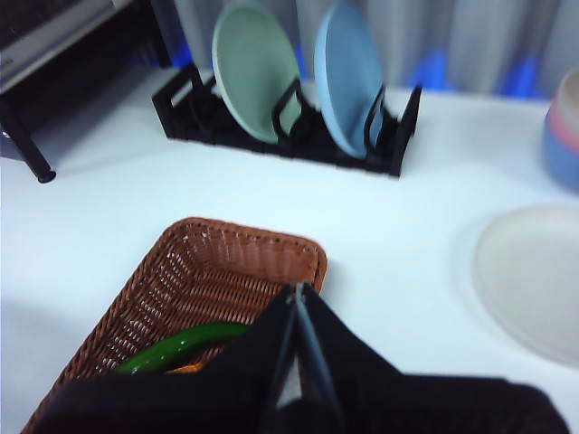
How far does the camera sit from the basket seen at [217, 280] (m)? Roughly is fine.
0.48 m from the camera.

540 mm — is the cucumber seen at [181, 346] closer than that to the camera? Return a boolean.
true

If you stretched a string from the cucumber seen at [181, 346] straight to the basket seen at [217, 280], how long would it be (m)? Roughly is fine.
About 0.10 m apart.

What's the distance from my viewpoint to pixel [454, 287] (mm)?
Roughly 462 mm.

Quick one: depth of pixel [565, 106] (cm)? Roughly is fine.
I'd say 48 cm.

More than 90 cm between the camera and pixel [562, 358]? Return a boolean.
false

